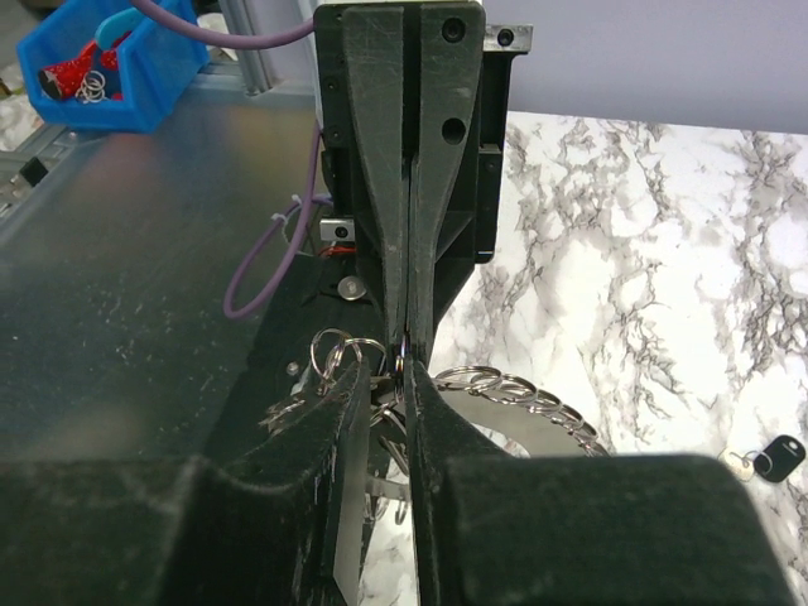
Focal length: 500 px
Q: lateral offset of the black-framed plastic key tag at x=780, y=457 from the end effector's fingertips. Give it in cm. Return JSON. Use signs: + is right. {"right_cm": 29.4}
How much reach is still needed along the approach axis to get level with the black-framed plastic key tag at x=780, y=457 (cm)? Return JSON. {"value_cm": 7.0}
